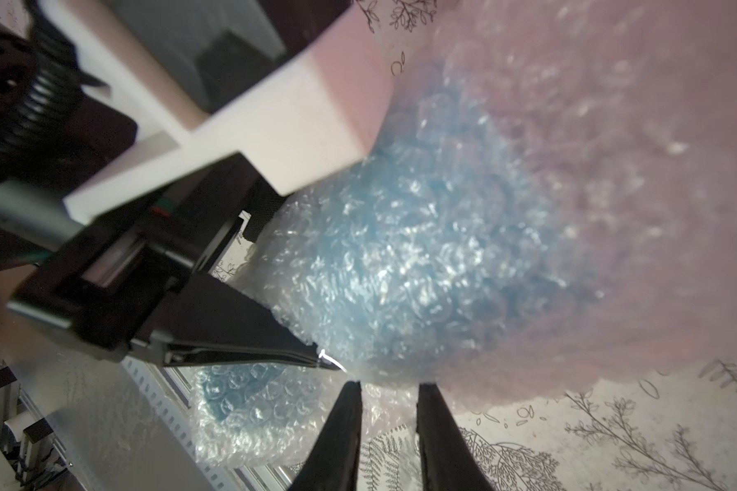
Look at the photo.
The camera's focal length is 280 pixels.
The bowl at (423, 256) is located 0.059 metres from the end effector's fingertips.
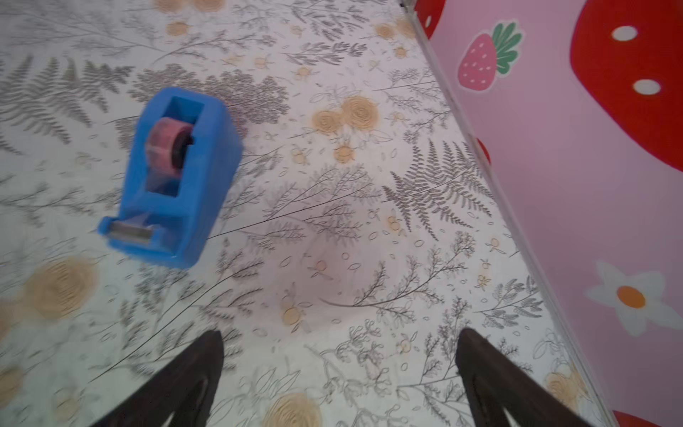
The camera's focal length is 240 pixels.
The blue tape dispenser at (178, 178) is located 0.156 metres from the end effector's fingertips.
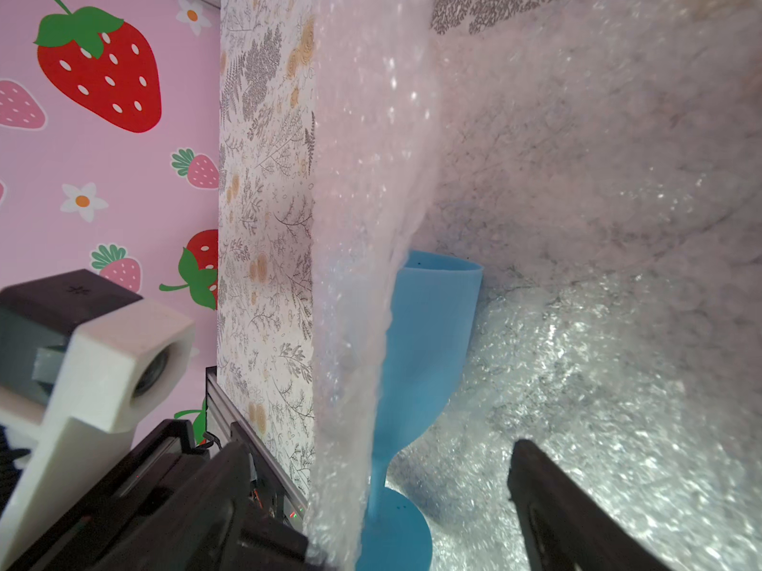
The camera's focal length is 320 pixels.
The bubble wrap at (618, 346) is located 0.112 metres from the end effector's fingertips.
